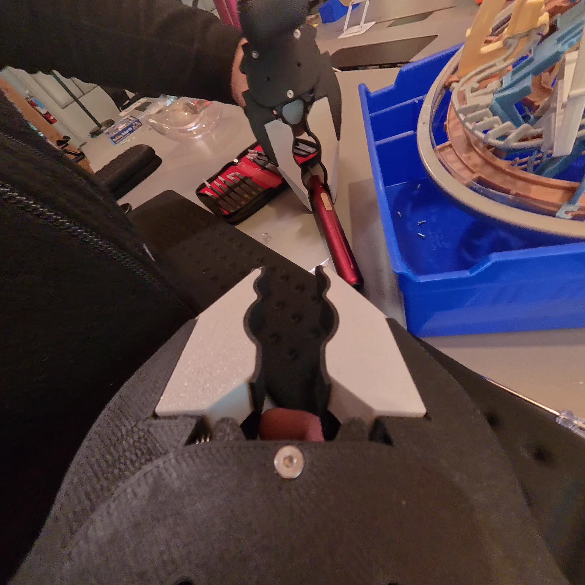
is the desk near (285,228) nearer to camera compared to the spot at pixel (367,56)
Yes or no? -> yes
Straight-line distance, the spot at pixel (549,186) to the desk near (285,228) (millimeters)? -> Somewhere around 232 mm.
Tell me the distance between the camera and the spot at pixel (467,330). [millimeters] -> Close to 164 mm.
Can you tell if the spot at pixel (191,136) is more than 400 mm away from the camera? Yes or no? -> yes
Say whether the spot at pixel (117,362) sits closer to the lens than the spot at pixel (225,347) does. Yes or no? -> no
